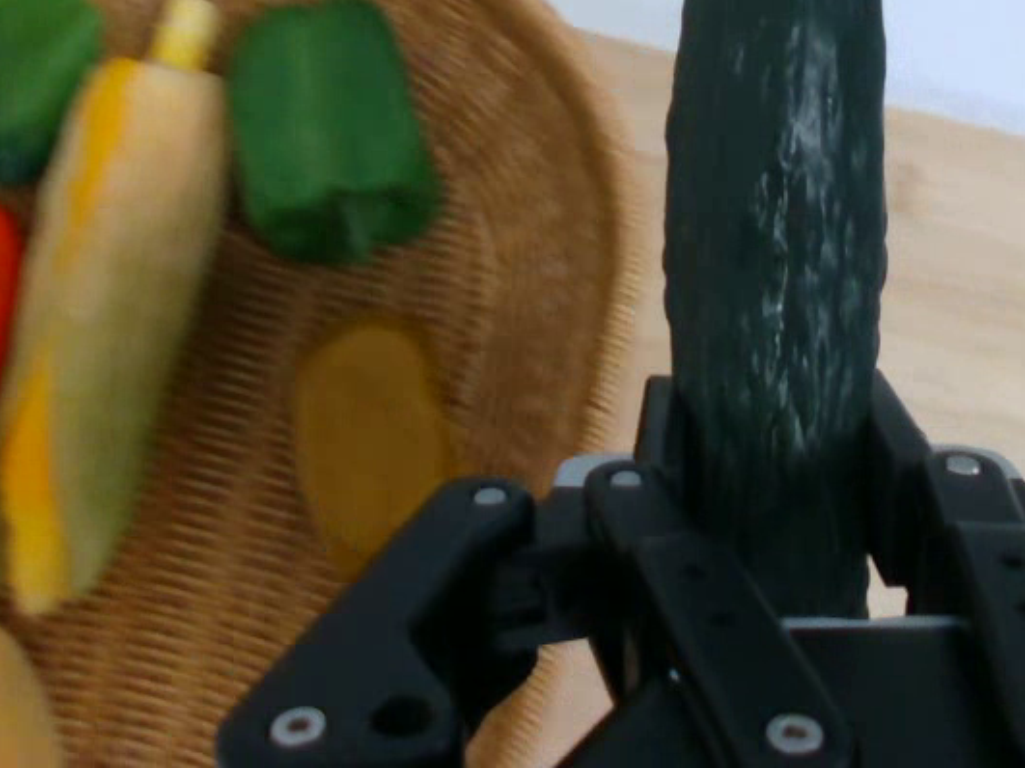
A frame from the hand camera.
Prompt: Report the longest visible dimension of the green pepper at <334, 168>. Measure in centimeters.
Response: 9.1 centimetres.

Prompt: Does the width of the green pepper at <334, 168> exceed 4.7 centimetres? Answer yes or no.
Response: Yes.

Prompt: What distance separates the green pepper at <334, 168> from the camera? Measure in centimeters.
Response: 37.5 centimetres.

